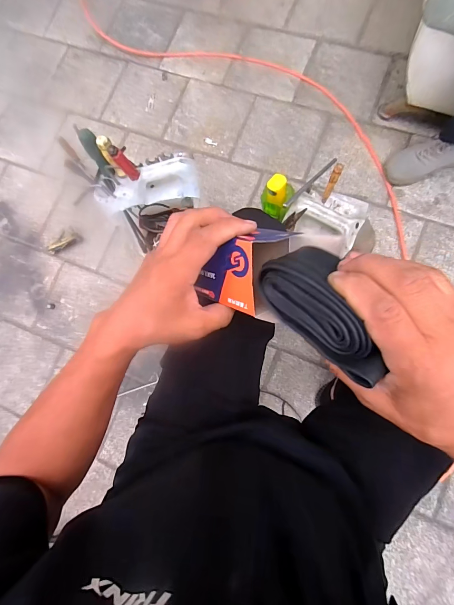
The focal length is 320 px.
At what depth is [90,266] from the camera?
102.9 centimetres

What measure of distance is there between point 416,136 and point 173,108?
0.774 m

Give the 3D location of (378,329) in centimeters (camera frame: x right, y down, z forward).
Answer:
(10.0, 1.7, 21.0)

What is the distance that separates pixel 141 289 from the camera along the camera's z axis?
317 millimetres

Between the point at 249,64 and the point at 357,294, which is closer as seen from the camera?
the point at 357,294

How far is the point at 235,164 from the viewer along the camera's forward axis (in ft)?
3.362

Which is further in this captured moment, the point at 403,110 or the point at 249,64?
the point at 249,64

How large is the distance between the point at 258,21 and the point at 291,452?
1.316m

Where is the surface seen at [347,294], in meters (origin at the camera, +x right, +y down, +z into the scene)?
(0.084, -0.006, 0.223)

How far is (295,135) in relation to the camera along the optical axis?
3.309 feet

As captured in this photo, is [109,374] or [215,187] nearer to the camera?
[109,374]

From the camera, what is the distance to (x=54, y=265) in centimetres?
103.5

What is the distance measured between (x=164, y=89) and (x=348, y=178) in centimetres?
69.2

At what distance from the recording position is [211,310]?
13.50 inches

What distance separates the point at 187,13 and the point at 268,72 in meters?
0.376

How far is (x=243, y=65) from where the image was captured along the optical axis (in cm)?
106.7

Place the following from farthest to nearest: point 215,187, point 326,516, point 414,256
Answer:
1. point 215,187
2. point 414,256
3. point 326,516

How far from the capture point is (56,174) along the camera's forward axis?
3.501 ft

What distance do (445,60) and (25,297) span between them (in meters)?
1.305

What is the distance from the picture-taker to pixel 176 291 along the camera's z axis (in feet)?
1.015

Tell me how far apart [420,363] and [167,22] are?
1.417 m

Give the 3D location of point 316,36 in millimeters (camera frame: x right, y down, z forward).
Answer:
(291, -863, 1037)

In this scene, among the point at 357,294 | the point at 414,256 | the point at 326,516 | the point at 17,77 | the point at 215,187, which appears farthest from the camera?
the point at 17,77
